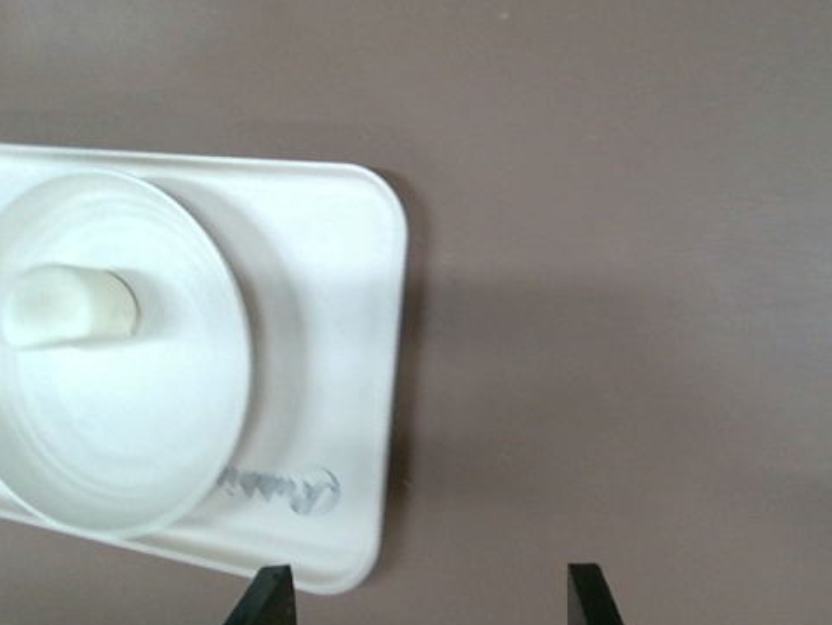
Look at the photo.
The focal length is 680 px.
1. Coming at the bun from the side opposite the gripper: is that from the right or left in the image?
left
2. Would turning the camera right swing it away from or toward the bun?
away from
